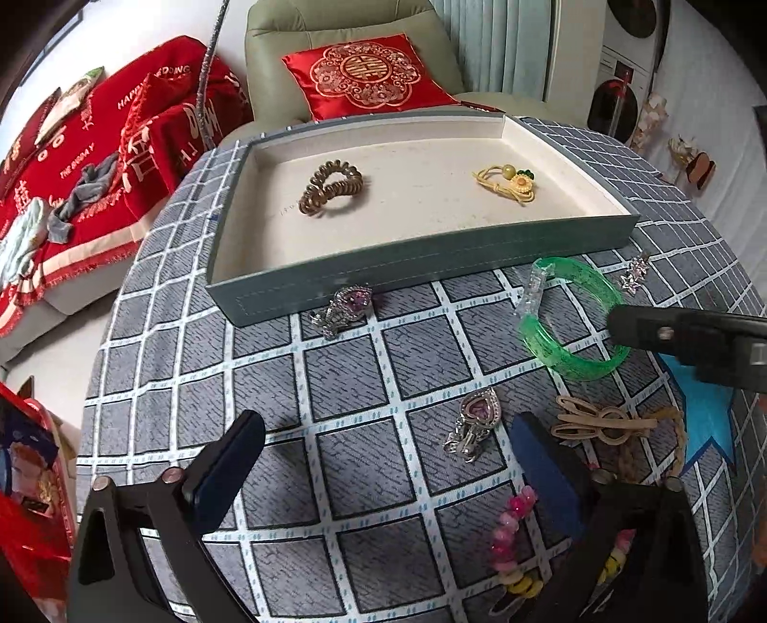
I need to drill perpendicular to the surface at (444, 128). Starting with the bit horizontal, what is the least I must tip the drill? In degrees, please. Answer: 6
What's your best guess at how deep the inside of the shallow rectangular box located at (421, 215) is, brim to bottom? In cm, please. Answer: 3.0
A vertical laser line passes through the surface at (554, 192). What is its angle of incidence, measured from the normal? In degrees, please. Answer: 1
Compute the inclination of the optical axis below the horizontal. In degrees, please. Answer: 54
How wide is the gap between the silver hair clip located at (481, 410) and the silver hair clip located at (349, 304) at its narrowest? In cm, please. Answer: 6.3
